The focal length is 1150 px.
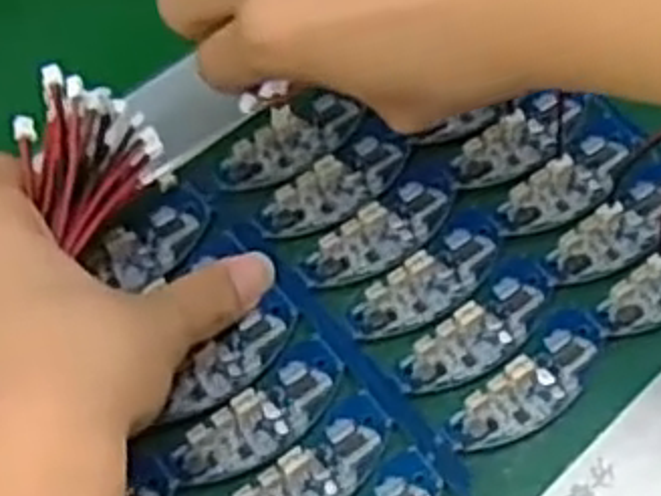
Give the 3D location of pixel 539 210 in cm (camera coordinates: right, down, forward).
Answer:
(7.4, -1.3, 40.6)

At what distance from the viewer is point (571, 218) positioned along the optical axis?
0.402 meters

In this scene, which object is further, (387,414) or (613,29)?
(387,414)

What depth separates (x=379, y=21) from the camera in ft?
1.101

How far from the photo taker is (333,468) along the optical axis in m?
0.363

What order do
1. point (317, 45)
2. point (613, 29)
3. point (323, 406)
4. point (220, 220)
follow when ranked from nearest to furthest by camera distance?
point (613, 29) < point (317, 45) < point (323, 406) < point (220, 220)

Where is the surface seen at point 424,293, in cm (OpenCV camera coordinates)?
(3.2, 1.5, 39.3)

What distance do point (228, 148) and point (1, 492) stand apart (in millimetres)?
187

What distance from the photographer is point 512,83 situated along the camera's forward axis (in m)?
0.336

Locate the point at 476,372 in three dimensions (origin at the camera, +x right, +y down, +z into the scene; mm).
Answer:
(48, 41, 377)

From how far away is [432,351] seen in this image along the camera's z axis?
0.381 m

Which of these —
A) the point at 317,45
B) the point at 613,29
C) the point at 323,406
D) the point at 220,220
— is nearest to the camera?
the point at 613,29

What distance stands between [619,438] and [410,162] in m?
0.130

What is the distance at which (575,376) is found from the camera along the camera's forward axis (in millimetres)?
369

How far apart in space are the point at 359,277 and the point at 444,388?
51 millimetres

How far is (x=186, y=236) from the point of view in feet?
1.365

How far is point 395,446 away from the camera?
367 millimetres

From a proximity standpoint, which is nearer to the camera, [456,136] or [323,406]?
[323,406]

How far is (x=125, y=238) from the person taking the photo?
414mm

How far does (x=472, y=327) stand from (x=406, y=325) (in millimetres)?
23

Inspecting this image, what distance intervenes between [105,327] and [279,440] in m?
0.087

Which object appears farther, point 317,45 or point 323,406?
point 323,406

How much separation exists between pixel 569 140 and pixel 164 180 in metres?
0.146
